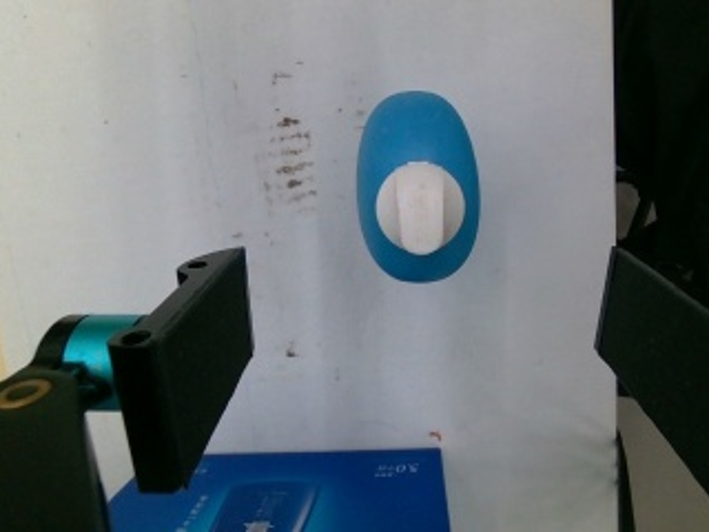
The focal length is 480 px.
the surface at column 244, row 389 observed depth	0.404 meters.
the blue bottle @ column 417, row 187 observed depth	0.172 meters.
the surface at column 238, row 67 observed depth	0.363 meters.
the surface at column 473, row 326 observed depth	0.377 meters.
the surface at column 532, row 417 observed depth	0.384 meters.
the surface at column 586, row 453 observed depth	0.384 meters.
